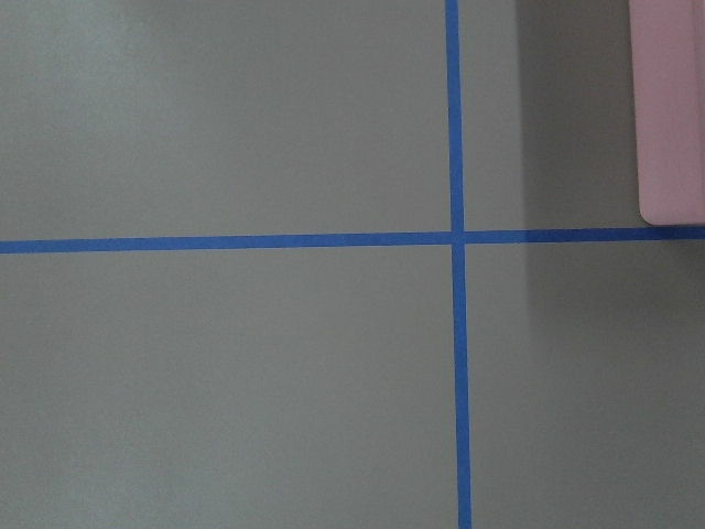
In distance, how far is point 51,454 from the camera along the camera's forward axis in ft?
1.301

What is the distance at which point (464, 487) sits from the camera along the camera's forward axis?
39.0 centimetres

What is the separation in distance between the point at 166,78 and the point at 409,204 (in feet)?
0.697

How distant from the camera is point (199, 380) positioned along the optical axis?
15.55 inches

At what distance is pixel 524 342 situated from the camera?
1.282 feet

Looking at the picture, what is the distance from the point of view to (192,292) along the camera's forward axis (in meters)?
0.396

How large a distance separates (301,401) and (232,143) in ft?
0.675

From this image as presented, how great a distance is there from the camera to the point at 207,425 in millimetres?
394

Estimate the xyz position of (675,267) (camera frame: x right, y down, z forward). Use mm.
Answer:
(246, 0, 389)

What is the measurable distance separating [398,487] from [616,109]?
1.094 feet

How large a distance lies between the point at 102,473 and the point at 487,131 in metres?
0.397

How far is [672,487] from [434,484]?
0.181 m

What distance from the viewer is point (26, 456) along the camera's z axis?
0.397 m

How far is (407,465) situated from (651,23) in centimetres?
36.4

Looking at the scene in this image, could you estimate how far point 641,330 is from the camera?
0.389 m

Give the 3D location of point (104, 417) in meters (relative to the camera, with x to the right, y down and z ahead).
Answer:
(-0.193, 0.116, 0.396)

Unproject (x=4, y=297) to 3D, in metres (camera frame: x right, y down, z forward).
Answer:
(-0.272, 0.023, 0.399)

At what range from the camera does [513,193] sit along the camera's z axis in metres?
0.392
